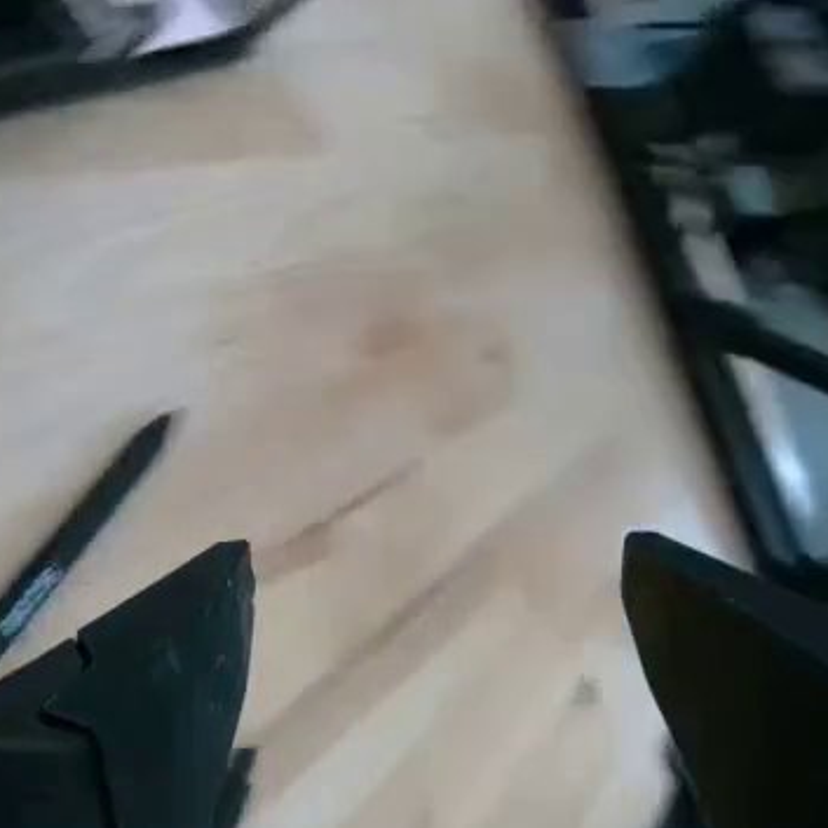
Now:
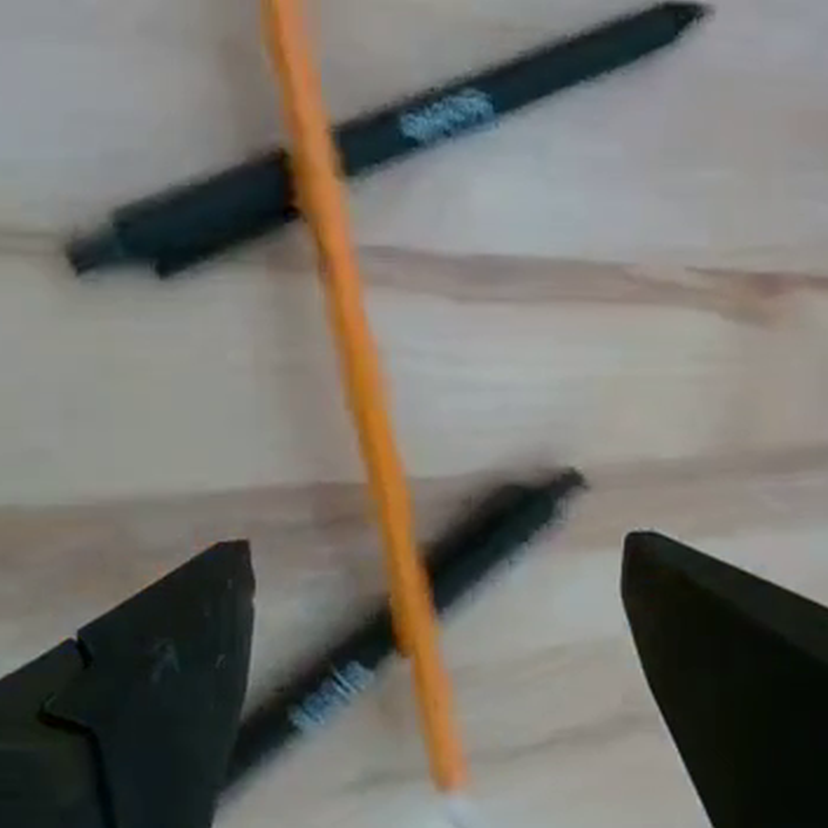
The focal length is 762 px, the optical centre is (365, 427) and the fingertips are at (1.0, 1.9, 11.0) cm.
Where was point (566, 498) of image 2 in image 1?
[248, 771]
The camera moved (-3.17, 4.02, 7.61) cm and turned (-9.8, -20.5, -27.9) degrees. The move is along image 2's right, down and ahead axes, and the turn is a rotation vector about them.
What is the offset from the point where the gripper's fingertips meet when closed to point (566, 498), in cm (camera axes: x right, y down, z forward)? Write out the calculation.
Same point in image 1: (248, 771)
Lens distortion: small
With the camera's turn undone = (248, 771) rotated by (9.8, 20.5, 27.9) degrees = (405, 599)
Shift in x = 405 - 566 = -161 px
Pixels from centre = 405 - 365 = 40 px
Depth = (focal length · move right - pixels from centre · move ahead) / shift = (762 · (-3.17) - 40 · 7.61) / (-161) = (-2415.54 - 304.4) / (-161) = -2719.94 / (-161) = 16.9 cm
Right of the camera = (x - centre x) · depth / focal length = (566 - 365) · 16.9 / 762 = 4.5 cm
Down from the camera = (y - centre y) · depth / focal length = (498 - 427) · 16.9 / 762 = 1.6 cm
Offset = (right, down, depth) - fingertips = (4.5, 1.6, 16.9) - (1.0, 1.9, 11.0) = (3.5, -0.3, 5.9) cm
Between the fingers? no
